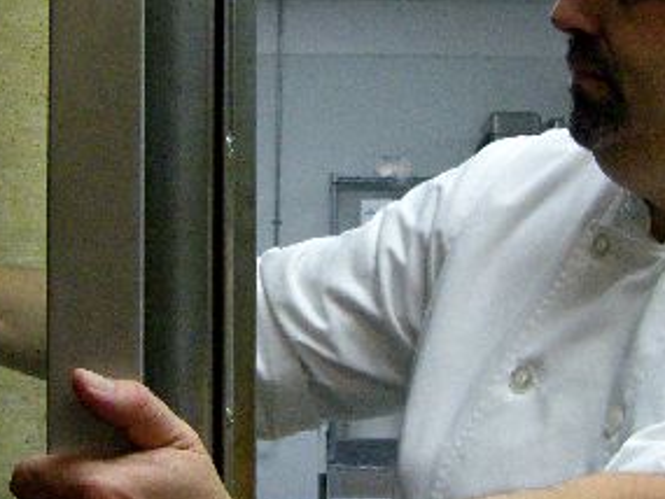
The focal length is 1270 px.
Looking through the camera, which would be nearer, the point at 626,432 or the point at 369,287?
the point at 626,432

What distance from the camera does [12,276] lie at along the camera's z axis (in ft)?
1.67

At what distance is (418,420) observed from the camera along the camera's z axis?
98 centimetres

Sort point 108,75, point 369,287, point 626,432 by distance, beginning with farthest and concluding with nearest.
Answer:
1. point 369,287
2. point 626,432
3. point 108,75

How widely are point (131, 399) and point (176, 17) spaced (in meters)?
0.13

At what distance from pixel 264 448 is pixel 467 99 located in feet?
5.62

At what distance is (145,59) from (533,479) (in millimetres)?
598

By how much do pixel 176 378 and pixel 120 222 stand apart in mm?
62

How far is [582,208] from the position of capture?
101 cm

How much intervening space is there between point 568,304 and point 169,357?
59cm

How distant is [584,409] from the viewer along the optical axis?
3.06 ft

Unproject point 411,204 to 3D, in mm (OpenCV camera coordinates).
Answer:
(69, -40, 1109)

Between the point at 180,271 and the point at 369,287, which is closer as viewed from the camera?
the point at 180,271

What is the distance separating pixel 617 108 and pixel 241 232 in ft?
1.62

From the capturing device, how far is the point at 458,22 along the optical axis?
5478mm

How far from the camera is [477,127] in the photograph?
5372 millimetres

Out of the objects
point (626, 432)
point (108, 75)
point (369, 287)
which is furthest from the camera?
point (369, 287)

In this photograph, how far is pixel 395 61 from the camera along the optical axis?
17.9 feet

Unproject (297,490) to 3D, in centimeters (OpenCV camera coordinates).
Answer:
(-15, 102, 533)

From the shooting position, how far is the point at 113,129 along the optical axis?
39 centimetres

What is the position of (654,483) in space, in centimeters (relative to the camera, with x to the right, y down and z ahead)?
(17, 12, 66)

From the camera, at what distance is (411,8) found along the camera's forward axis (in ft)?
18.0

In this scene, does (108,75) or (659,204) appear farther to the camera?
(659,204)
